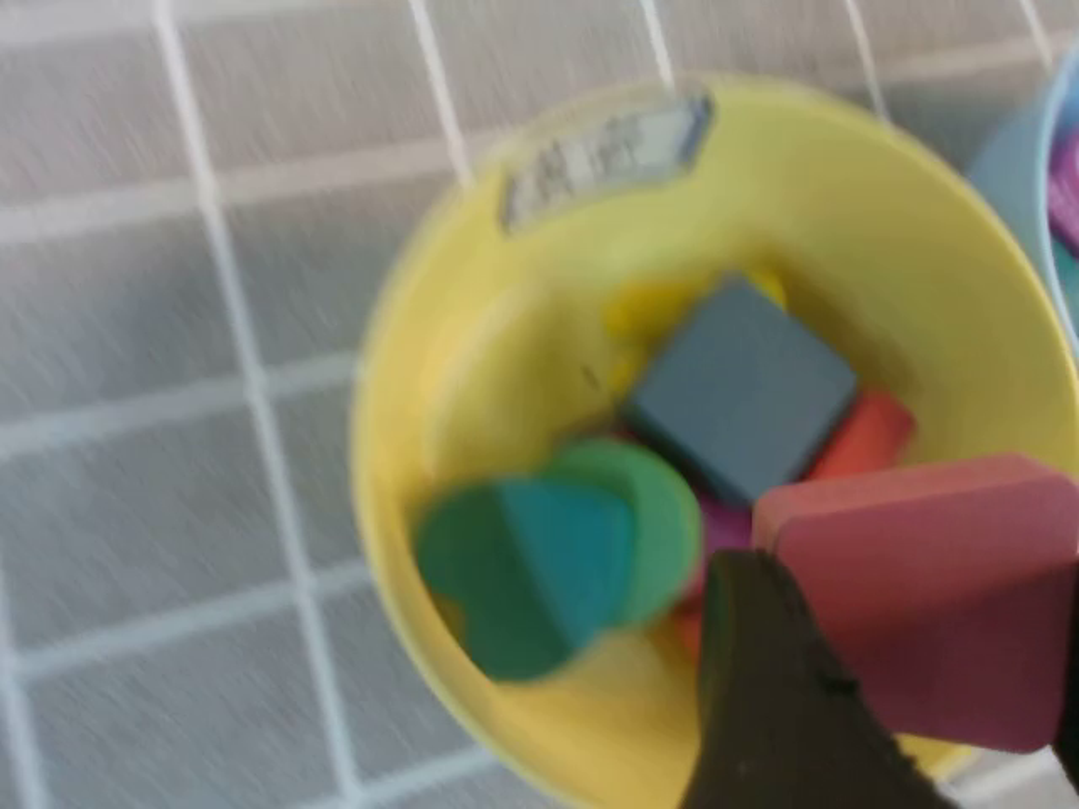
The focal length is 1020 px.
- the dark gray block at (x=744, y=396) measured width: 3.1 cm
